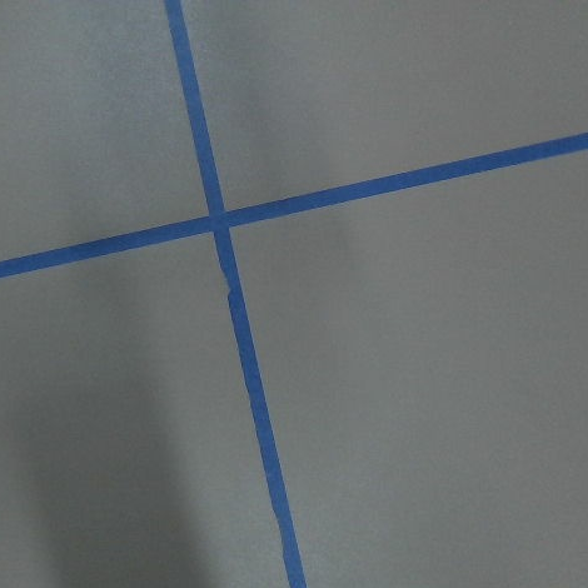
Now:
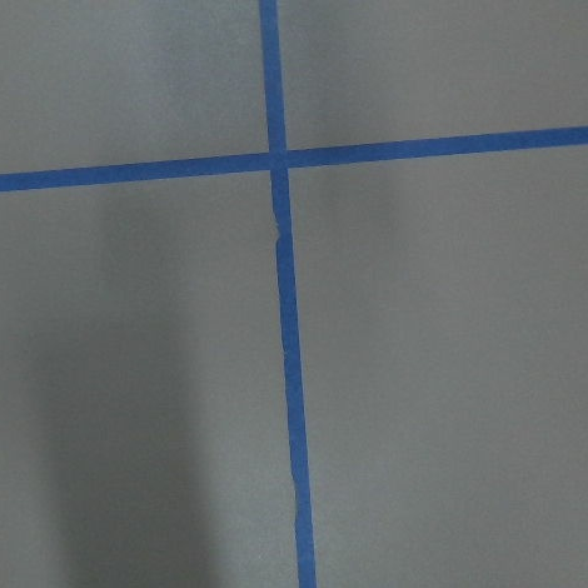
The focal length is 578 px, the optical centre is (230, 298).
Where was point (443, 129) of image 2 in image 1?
[363, 174]
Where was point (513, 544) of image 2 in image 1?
[489, 546]
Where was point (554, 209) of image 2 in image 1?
[474, 231]
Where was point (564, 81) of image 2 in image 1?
[464, 117]
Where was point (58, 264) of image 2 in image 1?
[29, 344]
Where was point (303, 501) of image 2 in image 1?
[287, 533]
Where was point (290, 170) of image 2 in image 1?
[232, 229]
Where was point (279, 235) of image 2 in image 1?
[230, 289]
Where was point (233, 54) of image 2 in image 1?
[165, 132]
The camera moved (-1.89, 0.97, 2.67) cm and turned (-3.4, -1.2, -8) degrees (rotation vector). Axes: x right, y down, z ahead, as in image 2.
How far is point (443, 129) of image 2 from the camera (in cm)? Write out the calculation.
Match in image 1: (363, 174)
Lens distortion: small
Without the rotation = (363, 174) rotated by (3.4, 1.2, 8) degrees = (396, 158)
Shift in x = 396 - 443 = -47 px
Pixels from centre = 396 - 230 = 166 px
Depth = (focal length * move right - pixels from centre * move ahead) / shift = (578 * (-1.89) - 166 * 2.67) / (-47) = (-1092.42 - 443.22) / (-47) = -1535.64 / (-47) = 32.7 cm
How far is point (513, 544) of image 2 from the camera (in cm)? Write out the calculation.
Match in image 1: (489, 546)
Lens distortion: small
Without the rotation = (489, 546) rotated by (3.4, 1.2, 8) degrees = (463, 542)
Shift in x = 463 - 513 = -50 px
Pixels from centre = 463 - 230 = 233 px
Depth = (focal length * move right - pixels from centre * move ahead) / shift = (578 * (-1.89) - 233 * 2.67) / (-50) = (-1092.42 - 622.11) / (-50) = -1714.53 / (-50) = 34.3 cm
